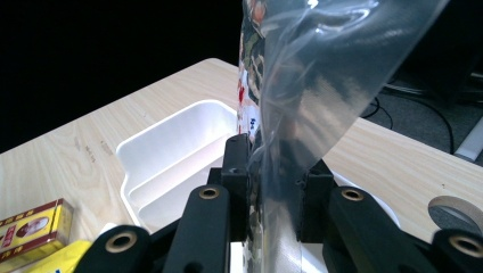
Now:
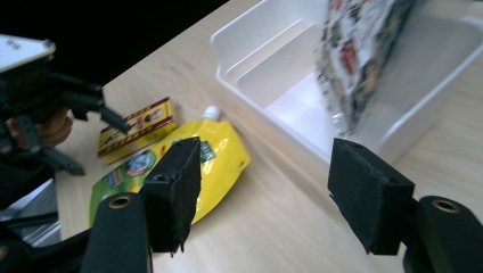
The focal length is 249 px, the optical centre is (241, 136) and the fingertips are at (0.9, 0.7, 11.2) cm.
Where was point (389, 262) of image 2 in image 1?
out of view
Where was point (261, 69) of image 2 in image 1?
[170, 197]
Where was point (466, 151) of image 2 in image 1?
out of view
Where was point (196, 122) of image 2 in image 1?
[89, 243]
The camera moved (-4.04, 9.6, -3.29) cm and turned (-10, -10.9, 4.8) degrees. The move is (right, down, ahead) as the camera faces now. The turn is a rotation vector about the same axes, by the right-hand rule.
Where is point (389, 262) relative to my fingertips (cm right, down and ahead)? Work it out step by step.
Match in image 1: out of view, so can't triangulate
Estimated depth ≈ 18.4 cm
Right of the camera ≈ 11.1 cm
Down from the camera ≈ 9.4 cm
Offset = (right, down, depth) - fingertips = (11.1, 9.4, 18.4) - (0.9, 0.7, 11.2) = (10.2, 8.7, 7.2) cm
Between the fingers? no
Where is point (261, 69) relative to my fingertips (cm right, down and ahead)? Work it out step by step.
Match in image 1: (170, 197)
Lens distortion: small
Corrected for the turn = (170, 197) rotated by (10, 10.9, -4.8) degrees = (224, 155)
Parallax in y = 155 - 69 = 86 px
Pixels from centre = 155 - 136 = 19 px
Depth = (focal length × move down - pixels from centre × move ahead) / parallax = (249 × 9.6 - 19 × (-3.29)) / 86 = (2390.4 - (-62.51)) / 86 = 2452.91 / 86 = 28.5 cm
Right of the camera = (x - centre x) × depth / focal length = (261 - 241) × 28.5 / 249 = 2.3 cm
Down from the camera = (y - centre y) × depth / focal length = (69 - 136) × 28.5 / 249 = -7.7 cm
Offset = (right, down, depth) - fingertips = (2.3, -7.7, 28.5) - (0.9, 0.7, 11.2) = (1.4, -8.4, 17.3) cm
Between the fingers? no
